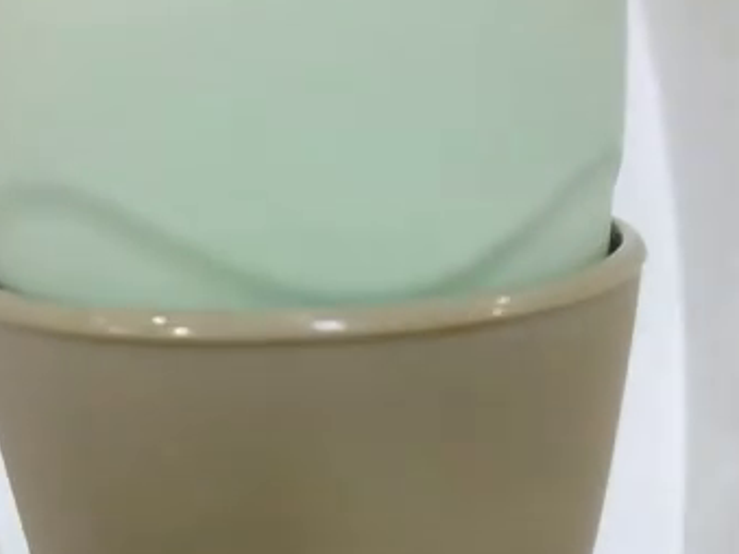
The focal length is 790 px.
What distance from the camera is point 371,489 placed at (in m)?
0.064

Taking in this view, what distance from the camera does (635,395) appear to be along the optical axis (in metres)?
0.339

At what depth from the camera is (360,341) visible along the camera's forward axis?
0.059 meters

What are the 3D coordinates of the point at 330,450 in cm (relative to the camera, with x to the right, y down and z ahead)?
(-0.3, 1.4, 6.2)

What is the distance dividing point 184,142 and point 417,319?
2.3 centimetres

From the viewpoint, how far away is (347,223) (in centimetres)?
6.3

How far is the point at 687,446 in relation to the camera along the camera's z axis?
1.093 ft

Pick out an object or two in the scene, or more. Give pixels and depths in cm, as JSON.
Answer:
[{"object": "tan cup", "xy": [299, 535], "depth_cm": 6.4}]

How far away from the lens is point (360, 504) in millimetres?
64

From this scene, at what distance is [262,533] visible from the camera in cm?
6.4

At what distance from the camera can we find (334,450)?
62 millimetres

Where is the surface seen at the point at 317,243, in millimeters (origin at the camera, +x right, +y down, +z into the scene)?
(-4, -3, 63)

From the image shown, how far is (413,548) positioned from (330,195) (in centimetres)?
3.2

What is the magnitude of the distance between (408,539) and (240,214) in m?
0.032
